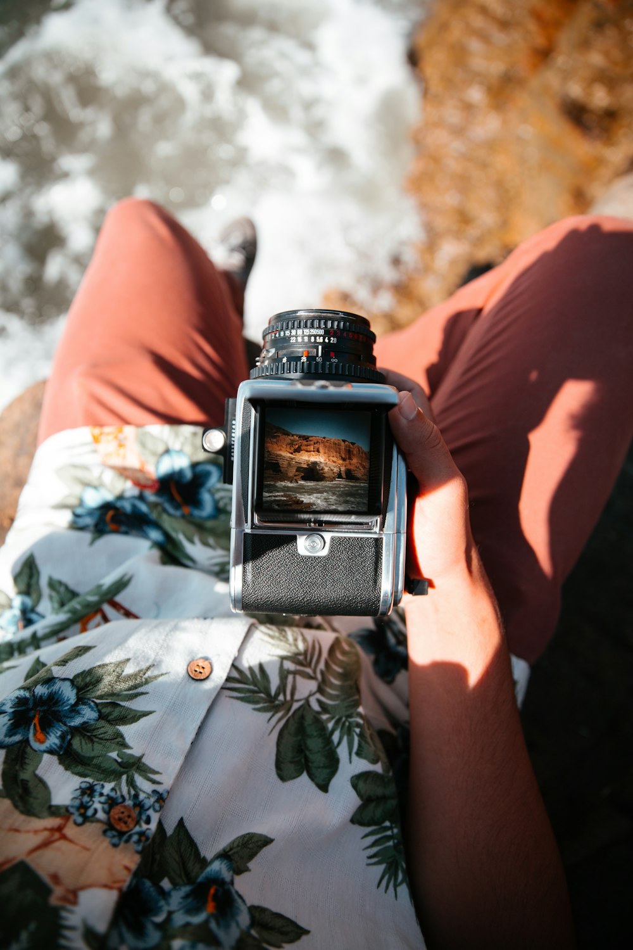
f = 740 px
### Confirm or deny: the medium format camera is wider than 30 cm.
A. Yes B. No
B

### Okay, and how long is the camera lens?
A. 3.2 cm B. 7.0 cm C. 1.5 cm
B

### The medium format camera — real length?
A. 4.2 cm B. 8.8 cm C. 18.7 cm
C

### Depth-wise, the medium format camera or the dark shoe: which comes first?
A. the dark shoe B. the medium format camera
B

### What depth would a depth sensor at the camera report for the camera lens?
A. 46.4 cm B. 27.9 cm
A

